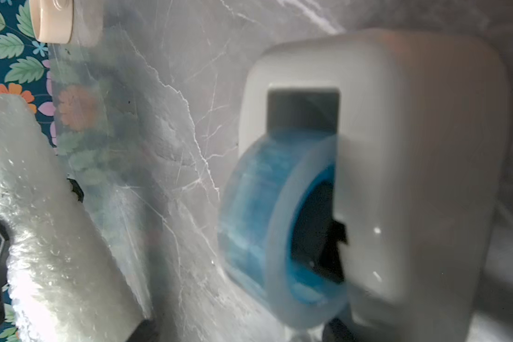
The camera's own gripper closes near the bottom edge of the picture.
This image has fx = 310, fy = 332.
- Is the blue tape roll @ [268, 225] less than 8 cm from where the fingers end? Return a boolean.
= True
